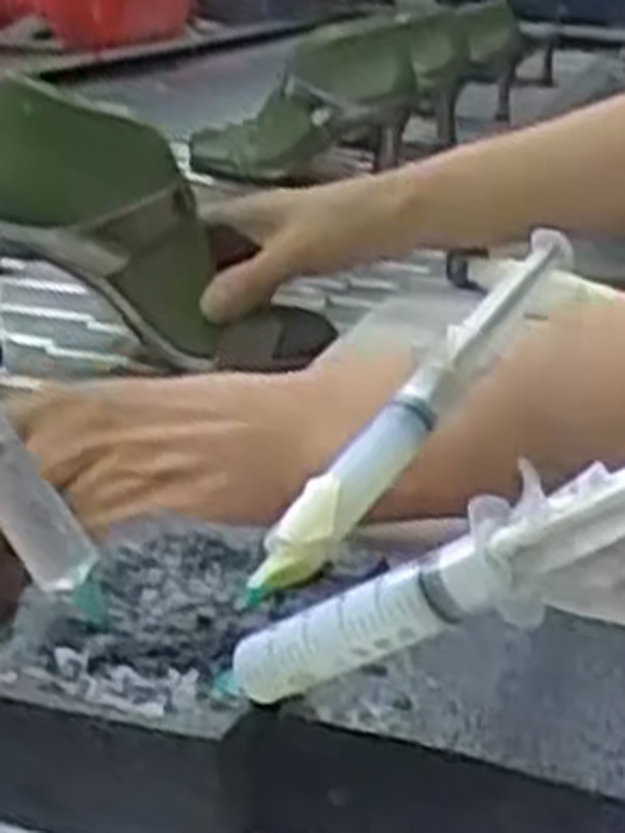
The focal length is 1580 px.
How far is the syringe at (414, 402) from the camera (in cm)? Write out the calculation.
Edge pixels: (557, 231), (245, 605)
Actual size ≈ 14.8 cm
Apparent size = √((557 - 245)² + (605 - 231)²) = 487 px
Depth = focal length × actual size / apparent size = 1580 × 14.8 / 487 = 48.0 cm
